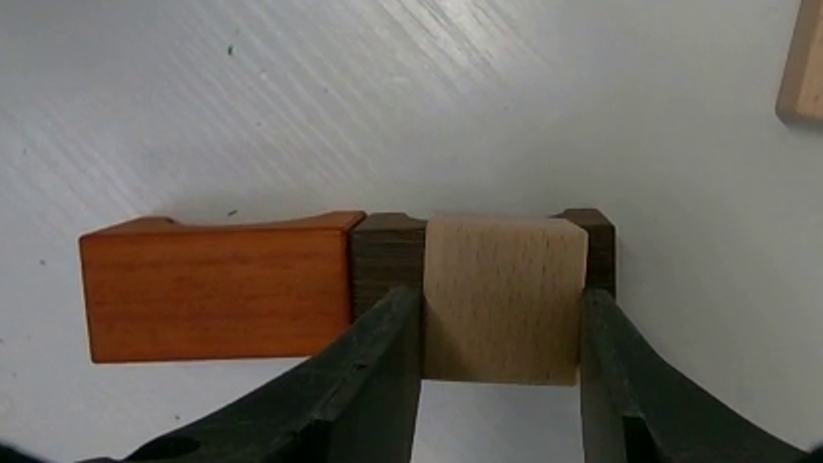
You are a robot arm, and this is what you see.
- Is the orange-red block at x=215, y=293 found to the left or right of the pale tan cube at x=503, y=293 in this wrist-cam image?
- left
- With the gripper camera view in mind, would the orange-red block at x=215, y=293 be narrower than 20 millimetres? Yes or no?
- no
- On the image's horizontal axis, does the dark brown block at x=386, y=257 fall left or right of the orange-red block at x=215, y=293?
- right
